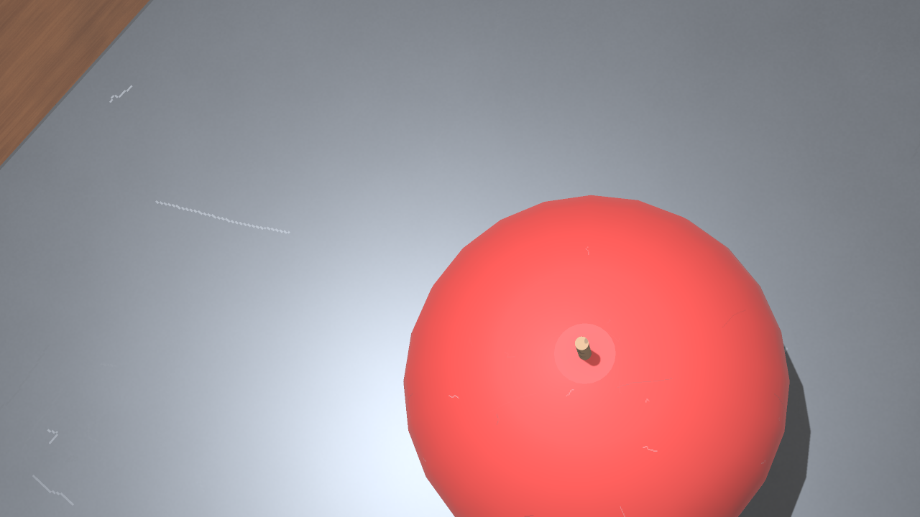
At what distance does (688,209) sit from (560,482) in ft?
0.338

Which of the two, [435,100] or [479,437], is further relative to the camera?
[435,100]

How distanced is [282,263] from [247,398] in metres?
0.035

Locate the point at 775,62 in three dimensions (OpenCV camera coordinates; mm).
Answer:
(78, -48, 368)

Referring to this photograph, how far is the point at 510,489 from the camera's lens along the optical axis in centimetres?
28.6

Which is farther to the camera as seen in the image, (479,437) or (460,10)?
(460,10)

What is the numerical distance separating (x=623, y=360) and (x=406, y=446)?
0.092m

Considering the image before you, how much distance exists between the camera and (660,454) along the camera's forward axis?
280 millimetres

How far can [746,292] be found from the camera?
297 millimetres

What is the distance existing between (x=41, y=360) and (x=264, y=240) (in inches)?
2.50

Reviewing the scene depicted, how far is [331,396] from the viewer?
0.362 meters

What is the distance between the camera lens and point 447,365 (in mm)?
293

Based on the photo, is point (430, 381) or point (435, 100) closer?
point (430, 381)

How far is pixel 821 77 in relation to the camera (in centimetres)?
36.5

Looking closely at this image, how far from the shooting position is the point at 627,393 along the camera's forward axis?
0.279 meters

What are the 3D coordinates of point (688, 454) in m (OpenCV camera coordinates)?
(0.043, 0.037, 0.281)

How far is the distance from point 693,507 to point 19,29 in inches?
27.16

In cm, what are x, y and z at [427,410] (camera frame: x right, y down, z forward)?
(-0.7, 3.0, 29.7)

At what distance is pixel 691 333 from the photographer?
283 millimetres

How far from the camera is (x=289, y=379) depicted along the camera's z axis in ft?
1.196

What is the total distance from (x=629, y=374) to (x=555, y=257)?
2.8 centimetres
